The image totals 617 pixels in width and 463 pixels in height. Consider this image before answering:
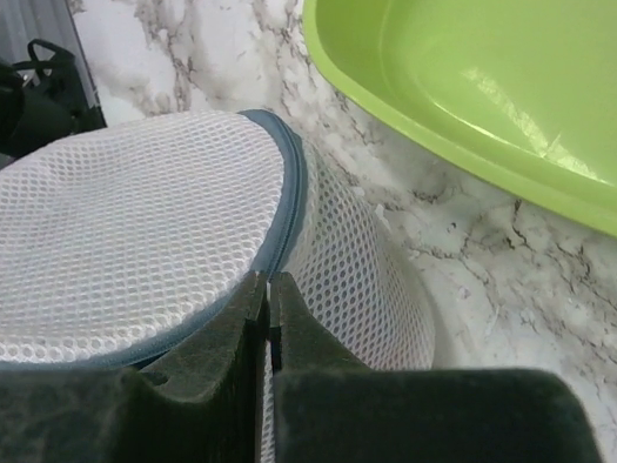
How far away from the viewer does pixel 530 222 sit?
268 millimetres

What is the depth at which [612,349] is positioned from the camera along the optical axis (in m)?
0.242

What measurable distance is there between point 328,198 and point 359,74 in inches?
4.57

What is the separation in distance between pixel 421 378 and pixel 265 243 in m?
0.132

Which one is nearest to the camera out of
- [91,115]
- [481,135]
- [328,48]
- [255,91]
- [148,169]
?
[148,169]

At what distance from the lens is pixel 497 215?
277 millimetres

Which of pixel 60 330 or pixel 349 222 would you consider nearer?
pixel 60 330

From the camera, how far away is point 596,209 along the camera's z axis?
0.185 meters

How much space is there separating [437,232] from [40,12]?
0.512 meters

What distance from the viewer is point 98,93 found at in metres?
0.469

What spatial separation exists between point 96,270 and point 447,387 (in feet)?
0.510

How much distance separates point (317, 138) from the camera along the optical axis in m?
0.341

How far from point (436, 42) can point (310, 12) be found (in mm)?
90

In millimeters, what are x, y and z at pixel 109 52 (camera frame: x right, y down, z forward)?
(-189, -170, 471)

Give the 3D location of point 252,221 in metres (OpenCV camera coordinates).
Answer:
(-0.019, -0.003, 0.171)

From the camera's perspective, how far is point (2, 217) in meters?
0.187

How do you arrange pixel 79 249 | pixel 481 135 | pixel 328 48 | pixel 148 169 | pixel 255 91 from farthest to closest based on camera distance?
pixel 255 91 > pixel 481 135 > pixel 328 48 > pixel 148 169 > pixel 79 249

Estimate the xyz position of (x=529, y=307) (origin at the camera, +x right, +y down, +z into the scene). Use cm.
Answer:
(11.1, 3.8, 26.2)

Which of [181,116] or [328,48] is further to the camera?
[328,48]

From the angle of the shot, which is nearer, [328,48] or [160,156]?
[160,156]

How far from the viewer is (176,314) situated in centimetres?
15.1

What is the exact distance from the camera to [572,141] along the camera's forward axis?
0.264 metres

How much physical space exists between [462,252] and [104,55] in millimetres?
384
